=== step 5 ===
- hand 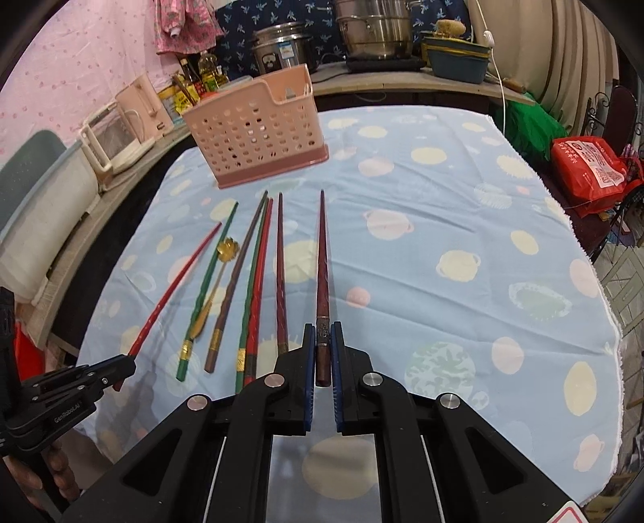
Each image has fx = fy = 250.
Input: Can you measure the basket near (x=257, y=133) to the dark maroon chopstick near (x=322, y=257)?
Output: 20.8 cm.
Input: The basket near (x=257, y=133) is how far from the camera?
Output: 29.4 cm.
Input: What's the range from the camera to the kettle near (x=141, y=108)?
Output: 48.8 cm.
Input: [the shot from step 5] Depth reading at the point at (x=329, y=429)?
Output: 14.2 cm.
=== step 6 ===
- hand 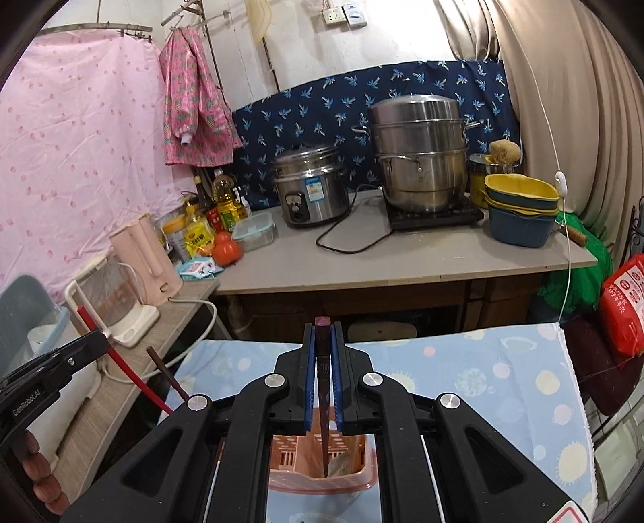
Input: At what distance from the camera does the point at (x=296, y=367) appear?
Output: 8.6 cm.
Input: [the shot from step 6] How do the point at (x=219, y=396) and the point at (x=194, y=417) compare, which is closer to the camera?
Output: The point at (x=194, y=417).
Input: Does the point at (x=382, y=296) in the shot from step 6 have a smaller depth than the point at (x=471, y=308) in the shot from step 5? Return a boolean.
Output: False
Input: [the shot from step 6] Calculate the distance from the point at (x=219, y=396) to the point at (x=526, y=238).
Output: 75.0 cm.
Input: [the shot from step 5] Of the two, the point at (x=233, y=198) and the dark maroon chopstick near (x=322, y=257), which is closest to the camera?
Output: The dark maroon chopstick near (x=322, y=257).
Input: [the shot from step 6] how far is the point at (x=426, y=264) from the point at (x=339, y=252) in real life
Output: 23.2 cm.
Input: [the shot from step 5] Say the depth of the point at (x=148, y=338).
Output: 21.9 cm.
